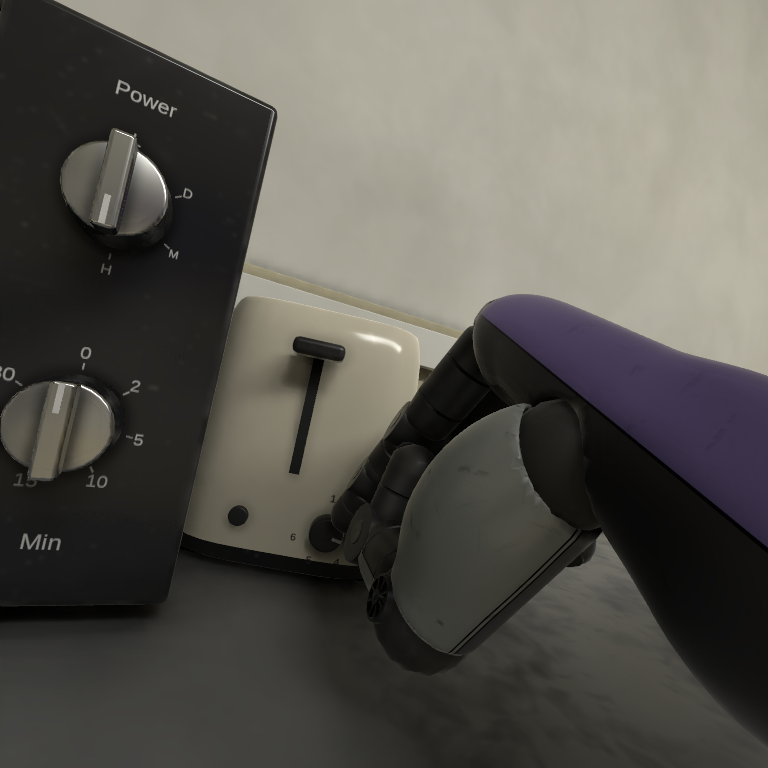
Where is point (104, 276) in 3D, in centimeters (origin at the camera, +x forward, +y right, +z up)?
(19.3, -12.3, 4.7)

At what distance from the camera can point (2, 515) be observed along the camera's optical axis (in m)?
0.182

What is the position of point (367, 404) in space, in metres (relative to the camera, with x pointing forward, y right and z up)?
(0.307, -0.012, -0.014)

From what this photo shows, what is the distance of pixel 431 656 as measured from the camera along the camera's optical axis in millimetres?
146

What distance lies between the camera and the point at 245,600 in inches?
10.25

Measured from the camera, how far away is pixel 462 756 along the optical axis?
0.578ft

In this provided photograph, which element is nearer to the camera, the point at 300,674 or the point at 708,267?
the point at 300,674

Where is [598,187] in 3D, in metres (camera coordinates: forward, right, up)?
(0.904, 0.444, 0.407)

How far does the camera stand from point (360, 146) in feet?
2.222

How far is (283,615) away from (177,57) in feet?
2.199

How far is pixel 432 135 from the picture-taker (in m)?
0.730

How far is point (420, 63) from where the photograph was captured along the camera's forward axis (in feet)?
2.339

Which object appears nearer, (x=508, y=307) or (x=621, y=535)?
(x=621, y=535)

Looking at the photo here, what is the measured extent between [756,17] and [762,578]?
5.483 ft

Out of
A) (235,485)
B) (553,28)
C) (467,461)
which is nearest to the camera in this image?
(467,461)

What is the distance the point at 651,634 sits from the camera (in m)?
0.338

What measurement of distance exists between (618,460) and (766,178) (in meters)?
1.557

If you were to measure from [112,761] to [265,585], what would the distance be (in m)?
0.142

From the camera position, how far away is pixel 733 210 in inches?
43.95

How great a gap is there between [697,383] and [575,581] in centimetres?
39.8

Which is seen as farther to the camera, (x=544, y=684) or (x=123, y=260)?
(x=544, y=684)

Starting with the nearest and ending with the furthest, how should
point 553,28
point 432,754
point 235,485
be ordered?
point 432,754
point 235,485
point 553,28

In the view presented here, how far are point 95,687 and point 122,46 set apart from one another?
0.876ft
